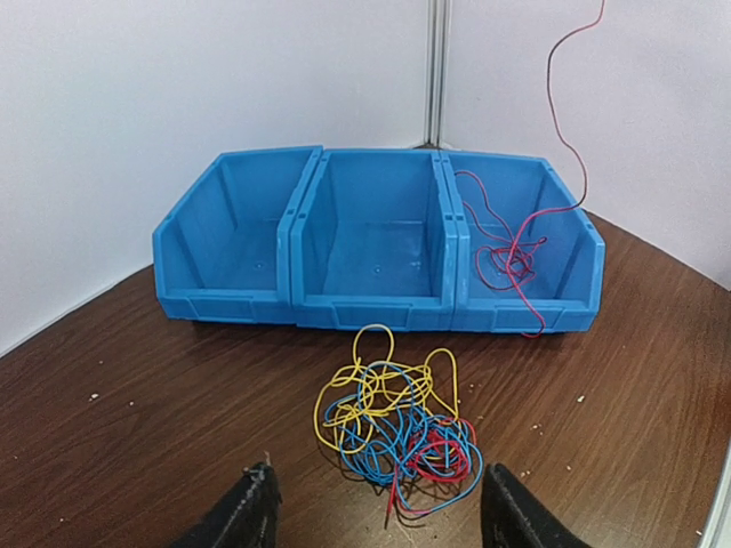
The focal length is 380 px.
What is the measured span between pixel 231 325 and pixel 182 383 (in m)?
0.088

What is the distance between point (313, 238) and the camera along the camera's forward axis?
0.390 meters

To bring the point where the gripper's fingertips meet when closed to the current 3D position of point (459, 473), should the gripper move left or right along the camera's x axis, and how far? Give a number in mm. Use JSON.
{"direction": "right", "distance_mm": 68}

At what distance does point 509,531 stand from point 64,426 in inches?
17.21

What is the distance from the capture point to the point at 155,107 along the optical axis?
42.1 cm

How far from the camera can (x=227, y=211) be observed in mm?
512

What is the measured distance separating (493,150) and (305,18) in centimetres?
45.1

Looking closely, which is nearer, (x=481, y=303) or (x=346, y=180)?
(x=481, y=303)

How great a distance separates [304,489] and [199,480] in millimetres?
93

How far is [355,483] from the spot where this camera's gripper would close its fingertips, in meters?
0.217

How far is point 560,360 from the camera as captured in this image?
0.365 meters

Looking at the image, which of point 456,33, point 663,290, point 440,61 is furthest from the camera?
point 440,61

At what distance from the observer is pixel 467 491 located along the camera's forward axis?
272 millimetres

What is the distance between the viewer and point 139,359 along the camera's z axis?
0.371 m

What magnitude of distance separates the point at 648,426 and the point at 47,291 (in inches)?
29.97

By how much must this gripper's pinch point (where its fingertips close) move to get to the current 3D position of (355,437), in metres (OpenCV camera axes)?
(-0.017, 0.075, 0.214)

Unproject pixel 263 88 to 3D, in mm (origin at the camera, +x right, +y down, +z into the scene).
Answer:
(-171, -301, 519)

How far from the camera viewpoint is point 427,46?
27.33 inches

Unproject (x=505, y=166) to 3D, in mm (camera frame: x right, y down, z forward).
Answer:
(173, -159, 476)

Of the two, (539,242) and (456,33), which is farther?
(456,33)

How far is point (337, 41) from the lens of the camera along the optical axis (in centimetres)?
55.8

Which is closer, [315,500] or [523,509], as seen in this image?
[523,509]

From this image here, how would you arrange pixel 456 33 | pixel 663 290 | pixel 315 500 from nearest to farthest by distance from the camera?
pixel 315 500 < pixel 663 290 < pixel 456 33

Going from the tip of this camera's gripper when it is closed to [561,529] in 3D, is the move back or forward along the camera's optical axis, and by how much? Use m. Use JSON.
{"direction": "back", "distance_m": 0.034}

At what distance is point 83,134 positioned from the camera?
0.366m

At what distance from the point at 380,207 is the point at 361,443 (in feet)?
1.097

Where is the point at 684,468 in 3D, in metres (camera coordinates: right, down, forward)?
(0.296, 0.175, 0.256)
